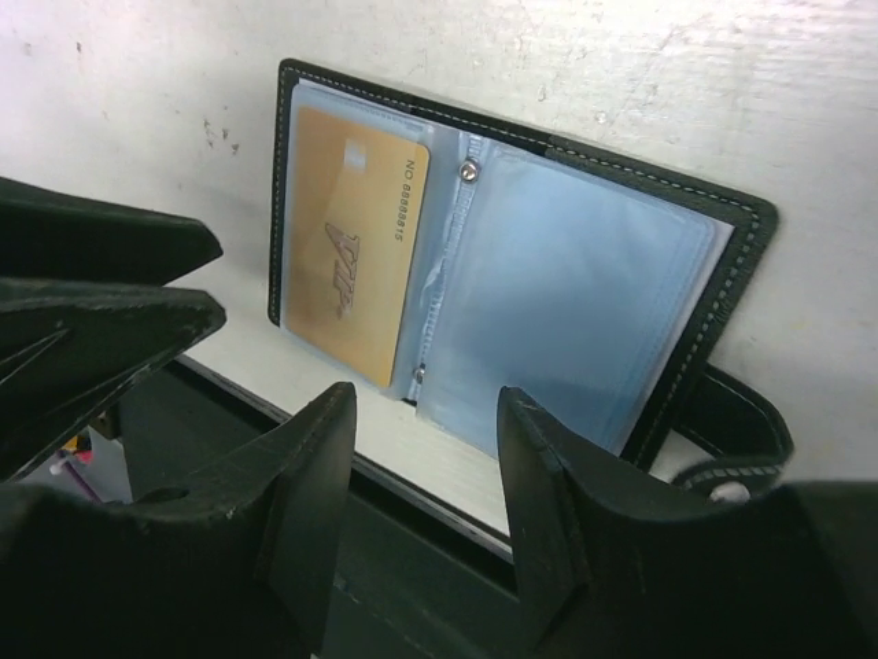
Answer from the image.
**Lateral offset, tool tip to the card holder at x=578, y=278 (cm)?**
Best guess: 4.1 cm right.

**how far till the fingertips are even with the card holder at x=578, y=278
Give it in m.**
Close to 0.021 m.

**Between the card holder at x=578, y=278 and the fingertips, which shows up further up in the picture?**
The card holder at x=578, y=278 is further up in the picture.

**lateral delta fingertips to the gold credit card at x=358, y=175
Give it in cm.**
Looks like 2.1 cm left.

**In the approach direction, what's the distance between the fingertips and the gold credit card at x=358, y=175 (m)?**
Roughly 0.064 m ahead of the tips.

